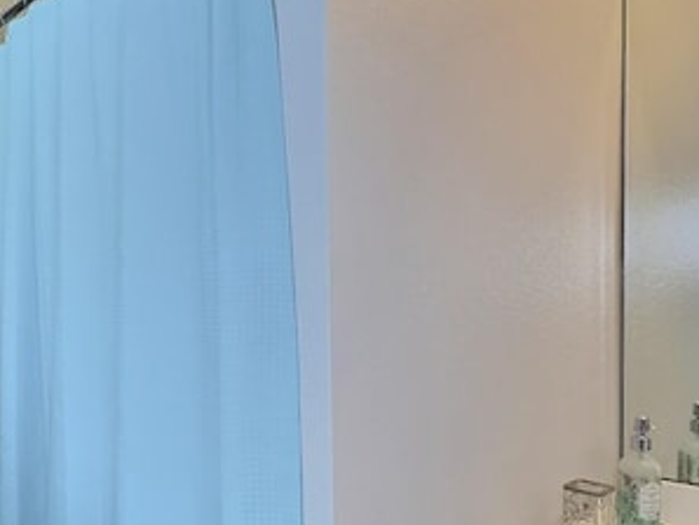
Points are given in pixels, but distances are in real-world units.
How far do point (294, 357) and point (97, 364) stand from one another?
632 millimetres

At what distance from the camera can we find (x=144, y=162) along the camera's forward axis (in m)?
1.44

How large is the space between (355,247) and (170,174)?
17.7 inches

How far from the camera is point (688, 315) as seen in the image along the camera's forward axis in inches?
64.0

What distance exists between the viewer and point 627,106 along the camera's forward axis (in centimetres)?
168

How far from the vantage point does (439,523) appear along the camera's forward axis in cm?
124

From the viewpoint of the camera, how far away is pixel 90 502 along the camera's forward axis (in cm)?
159

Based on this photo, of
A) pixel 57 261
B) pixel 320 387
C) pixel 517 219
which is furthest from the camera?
pixel 57 261

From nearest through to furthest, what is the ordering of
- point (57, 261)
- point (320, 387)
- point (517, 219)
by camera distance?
point (320, 387) < point (517, 219) < point (57, 261)

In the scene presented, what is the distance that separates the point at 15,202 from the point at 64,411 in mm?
548

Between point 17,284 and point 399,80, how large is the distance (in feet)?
3.82

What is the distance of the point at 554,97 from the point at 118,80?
853 millimetres

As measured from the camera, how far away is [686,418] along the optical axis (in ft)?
5.25

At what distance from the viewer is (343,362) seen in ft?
3.63

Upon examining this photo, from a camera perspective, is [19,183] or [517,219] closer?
[517,219]

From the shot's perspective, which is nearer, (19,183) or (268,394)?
(268,394)

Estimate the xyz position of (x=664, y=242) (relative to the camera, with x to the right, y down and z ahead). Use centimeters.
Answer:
(65, -4, 163)

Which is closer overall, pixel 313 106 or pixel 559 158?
pixel 313 106

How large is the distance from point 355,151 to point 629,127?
80 cm

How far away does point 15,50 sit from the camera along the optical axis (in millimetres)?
1845

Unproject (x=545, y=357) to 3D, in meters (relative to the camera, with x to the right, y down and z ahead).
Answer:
(0.37, 0.19, 1.47)

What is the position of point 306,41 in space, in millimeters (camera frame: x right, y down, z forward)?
(-67, -319, 1132)

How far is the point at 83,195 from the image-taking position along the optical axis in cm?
163
